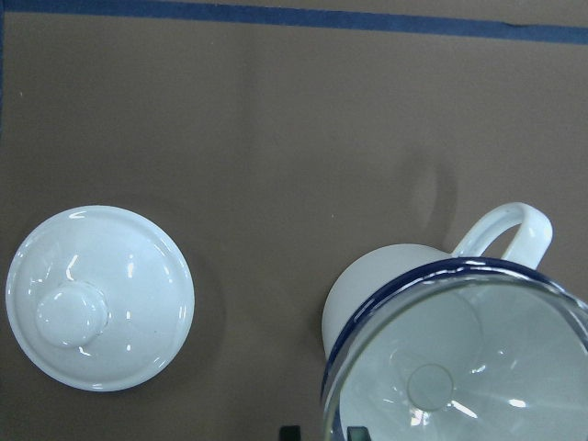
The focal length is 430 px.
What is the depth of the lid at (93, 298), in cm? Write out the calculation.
Actual span ≈ 10.4 cm
Endpoints: (6, 298), (193, 298)
Span in pixels = 193 - 6 = 187 px
Distance from the camera = focal length · actual span / span in pixels = 430 · 10.4 / 187 = 23.9 cm
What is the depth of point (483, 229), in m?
0.216
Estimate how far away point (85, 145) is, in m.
0.252
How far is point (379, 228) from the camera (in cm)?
25.2
